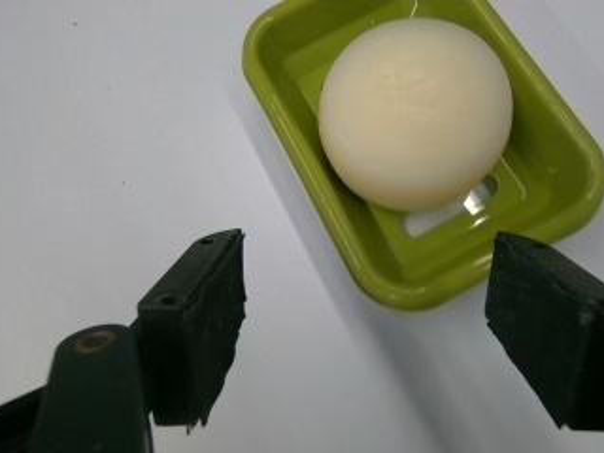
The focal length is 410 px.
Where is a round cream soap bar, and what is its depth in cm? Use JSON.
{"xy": [414, 112], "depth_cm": 13.1}
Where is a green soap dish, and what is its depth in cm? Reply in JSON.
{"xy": [555, 161], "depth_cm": 14.7}
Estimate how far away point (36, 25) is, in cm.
21.7
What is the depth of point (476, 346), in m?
0.158
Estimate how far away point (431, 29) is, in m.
0.138
